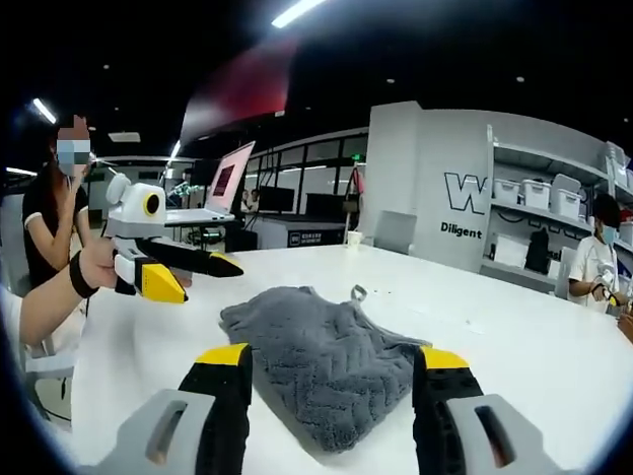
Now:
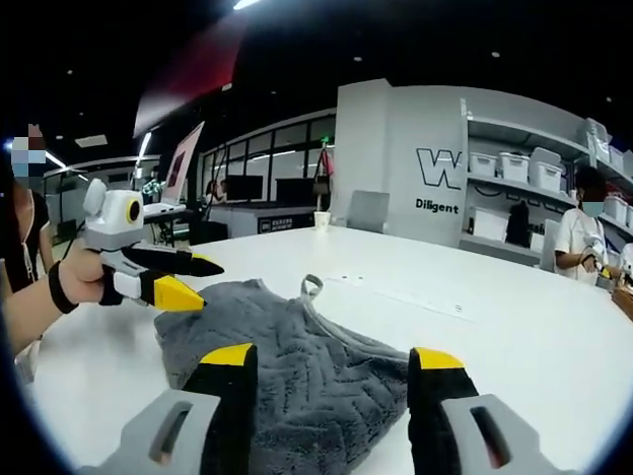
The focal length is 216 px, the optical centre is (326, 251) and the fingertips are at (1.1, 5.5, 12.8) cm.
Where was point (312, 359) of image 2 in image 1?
[362, 341]
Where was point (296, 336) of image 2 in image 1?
[351, 326]
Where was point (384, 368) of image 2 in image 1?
[410, 351]
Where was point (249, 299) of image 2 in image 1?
[308, 301]
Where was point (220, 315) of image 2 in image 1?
[286, 312]
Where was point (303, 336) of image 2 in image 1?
[355, 327]
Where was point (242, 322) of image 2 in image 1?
[305, 318]
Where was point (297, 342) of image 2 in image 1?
[352, 329]
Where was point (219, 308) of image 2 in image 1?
[288, 305]
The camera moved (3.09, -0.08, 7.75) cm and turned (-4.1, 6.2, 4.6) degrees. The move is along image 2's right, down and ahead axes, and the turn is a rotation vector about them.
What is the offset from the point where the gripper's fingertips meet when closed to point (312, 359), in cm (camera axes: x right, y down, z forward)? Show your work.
Same point in image 1: (362, 341)
Lens distortion: small
Without the rotation = (362, 341) rotated by (4.1, -6.2, -4.6) degrees = (344, 320)
Shift in y = 320 − 359 = -39 px
Pixels from centre = 320 − 251 = 69 px
Depth = (focal length × move down − pixels from centre × move ahead) ÷ shift = (216 × (-0.08) − 69 × 7.75) ÷ (-39) = (-17.28 − 534.75) ÷ (-39) = -552.03 ÷ (-39) = 14.2 cm
Right of the camera ≈ -1.0 cm
Down from the camera ≈ 7.9 cm
From the fingertips = (right, down, depth) − fingertips = (-1.0, 7.9, 14.2) − (1.1, 5.5, 12.8) = (-2.1, 2.4, 1.4) cm
Would closing now pinch that exact spot? no
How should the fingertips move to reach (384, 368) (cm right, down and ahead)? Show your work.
Same point in image 1: (410, 351)
Lens distortion: significant, but it mostly cancels in the depth
Without the rotation = (410, 351) rotated by (4.1, -6.2, -4.6) degrees = (389, 324)
Shift in y = 324 − 368 = -44 px
Pixels from centre = 324 − 251 = 73 px
Depth = (focal length × move down − pixels from centre × move ahead) ÷ shift = (216 × (-0.08) − 73 × 7.75) ÷ (-44) = (-17.28 − 565.75) ÷ (-44) = -583.03 ÷ (-44) = 13.3 cm
Right of the camera ≈ 4.1 cm
Down from the camera ≈ 8.4 cm
From the fingertips = (right, down, depth) − fingertips = (4.1, 8.4, 13.3) − (1.1, 5.5, 12.8) = (3.0, 2.9, 0.5) cm
Would closing now pinch that exact spot? no
